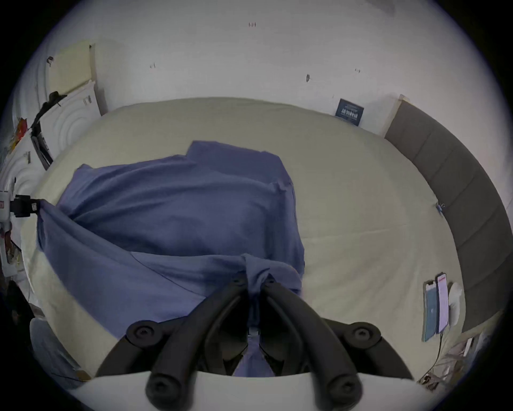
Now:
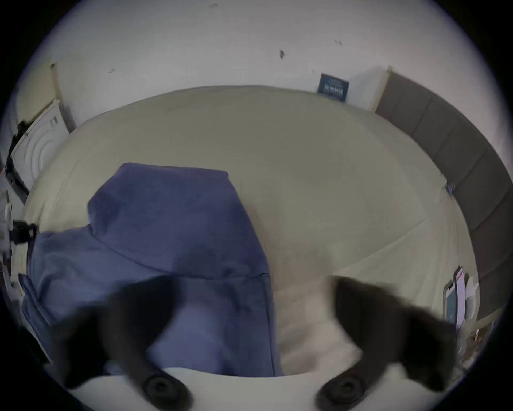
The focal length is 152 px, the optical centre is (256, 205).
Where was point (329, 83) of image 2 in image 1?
[346, 108]
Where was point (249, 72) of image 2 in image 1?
[280, 85]
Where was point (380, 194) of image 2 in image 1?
[363, 196]
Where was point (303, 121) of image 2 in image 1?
[318, 137]
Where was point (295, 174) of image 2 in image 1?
[308, 172]
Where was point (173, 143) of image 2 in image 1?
[220, 133]
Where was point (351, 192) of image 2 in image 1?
[342, 190]
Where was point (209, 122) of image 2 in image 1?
[247, 124]
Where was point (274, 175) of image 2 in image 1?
[294, 170]
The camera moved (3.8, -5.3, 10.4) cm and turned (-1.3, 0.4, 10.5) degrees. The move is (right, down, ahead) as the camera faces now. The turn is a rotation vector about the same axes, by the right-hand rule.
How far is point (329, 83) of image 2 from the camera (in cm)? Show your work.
Match in image 1: (346, 108)
Lens distortion: too large to triangulate
Estimated depth ~ 57.1 cm
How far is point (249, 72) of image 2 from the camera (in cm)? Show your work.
Match in image 1: (280, 85)
Lens distortion: too large to triangulate
Estimated depth ~ 55.1 cm
